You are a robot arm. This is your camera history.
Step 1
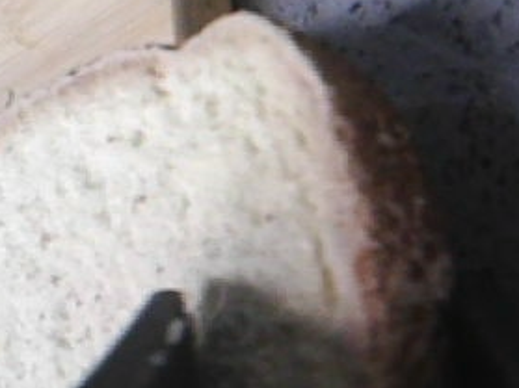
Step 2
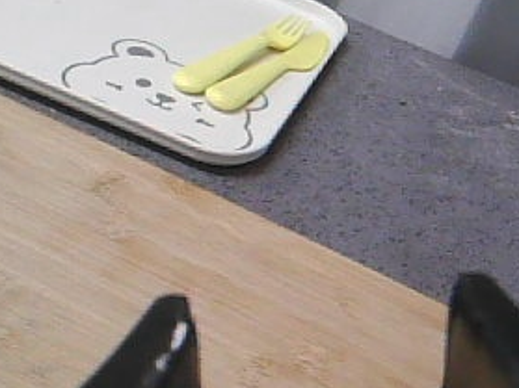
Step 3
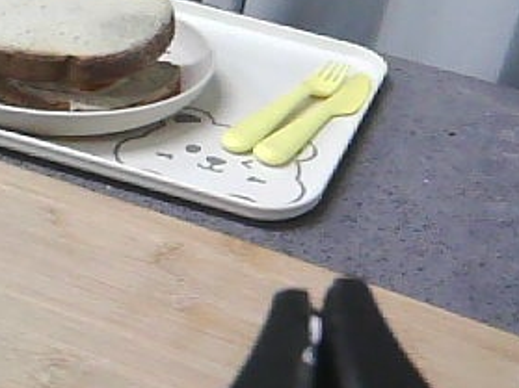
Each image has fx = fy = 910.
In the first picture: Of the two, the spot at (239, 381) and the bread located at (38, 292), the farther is the bread located at (38, 292).
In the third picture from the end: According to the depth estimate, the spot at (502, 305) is 4.1 inches from the camera.
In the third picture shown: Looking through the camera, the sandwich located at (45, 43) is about 21.1 inches away.
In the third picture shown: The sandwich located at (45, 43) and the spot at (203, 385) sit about 10.0 inches from each other.
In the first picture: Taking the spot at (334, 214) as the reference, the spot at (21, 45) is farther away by 3.7 inches.
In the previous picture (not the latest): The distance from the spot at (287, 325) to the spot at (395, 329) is 2.0 inches.
